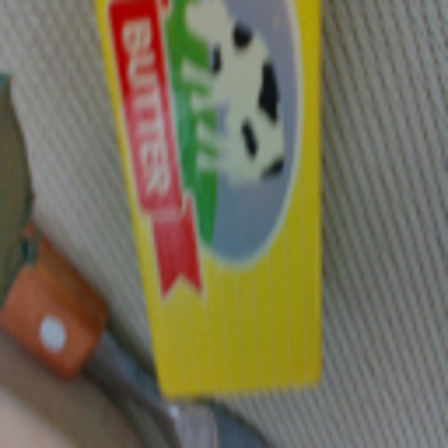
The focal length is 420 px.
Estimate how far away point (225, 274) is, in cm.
7.2
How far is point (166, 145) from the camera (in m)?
0.065
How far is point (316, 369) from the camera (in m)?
0.079
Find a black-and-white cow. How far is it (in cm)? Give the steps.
Location: (243, 78)
Endpoints: (195, 97), (274, 82)
Span in pixels = √((274 - 195)² + (97 - 82)²) = 80 px
Actual span ≈ 1.2 cm
Depth = focal length · actual span / span in pixels = 420 · 1.2 / 80 = 6.3 cm
